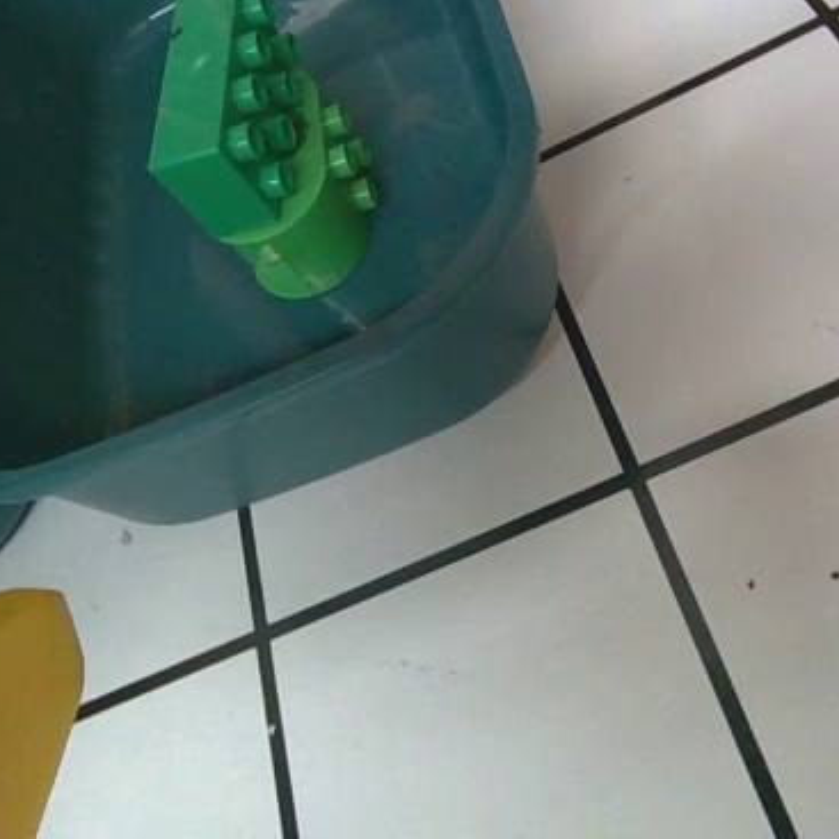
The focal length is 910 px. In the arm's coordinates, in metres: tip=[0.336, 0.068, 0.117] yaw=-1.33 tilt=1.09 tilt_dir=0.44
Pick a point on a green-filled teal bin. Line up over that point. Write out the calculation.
Green-filled teal bin: pixel (97, 357)
Going straight down, the gripper lands at: (693, 756)
Error right in the image ~ -0.158 m
Error up in the image ~ 0.115 m
Image right, in the arm's axes = (cos(yaw), sin(yaw)) = (cos(-1.33), sin(-1.33)) = (0.238, -0.971)
Image up, in the arm's axes = (-sin(yaw), cos(yaw)) = (0.971, 0.238)
Move = error right * image right + error up * image up = -0.158 * (0.238, -0.971) + 0.115 * (0.971, 0.238) = (0.074, 0.181) m
Target = tip + move = (0.336, 0.068) + (0.074, 0.181) = (0.410, 0.249) m
Length of the move = sqrt(0.074**2 + 0.181**2) = 0.196 m
Already lined up (within 0.02 m)? 0.196 >= 0.02, so no
